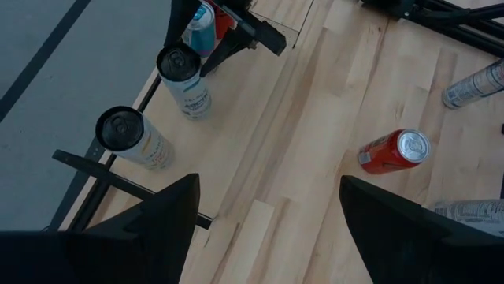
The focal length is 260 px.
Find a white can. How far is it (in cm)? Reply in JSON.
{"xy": [128, 136], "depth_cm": 28.7}
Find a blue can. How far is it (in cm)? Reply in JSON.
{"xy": [198, 36], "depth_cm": 37.4}
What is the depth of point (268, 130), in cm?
51.5
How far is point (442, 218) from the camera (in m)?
0.07
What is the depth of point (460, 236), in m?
0.06
